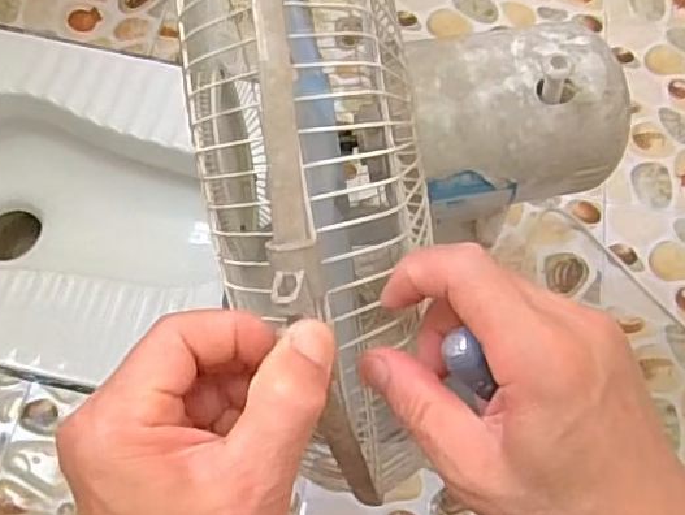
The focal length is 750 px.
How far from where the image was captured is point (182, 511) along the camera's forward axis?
0.24 metres

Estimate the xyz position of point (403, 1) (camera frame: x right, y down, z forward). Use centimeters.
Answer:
(8.4, -35.7, 100.9)

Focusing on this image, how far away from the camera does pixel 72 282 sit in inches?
32.69

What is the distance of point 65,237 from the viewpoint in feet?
3.37

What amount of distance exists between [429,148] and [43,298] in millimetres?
553

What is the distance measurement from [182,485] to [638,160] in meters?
0.83

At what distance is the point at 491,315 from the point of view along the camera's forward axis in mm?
254

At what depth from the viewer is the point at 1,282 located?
82.0cm

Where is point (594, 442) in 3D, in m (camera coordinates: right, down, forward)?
(0.082, 0.059, 0.249)

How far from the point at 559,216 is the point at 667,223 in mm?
133

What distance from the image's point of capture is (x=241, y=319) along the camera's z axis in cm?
27.3

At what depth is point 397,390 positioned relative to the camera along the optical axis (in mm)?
286

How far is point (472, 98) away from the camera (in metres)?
0.42

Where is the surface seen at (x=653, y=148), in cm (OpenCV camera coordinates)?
(39.4, -14.1, 94.3)

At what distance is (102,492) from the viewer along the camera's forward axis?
23.8 cm
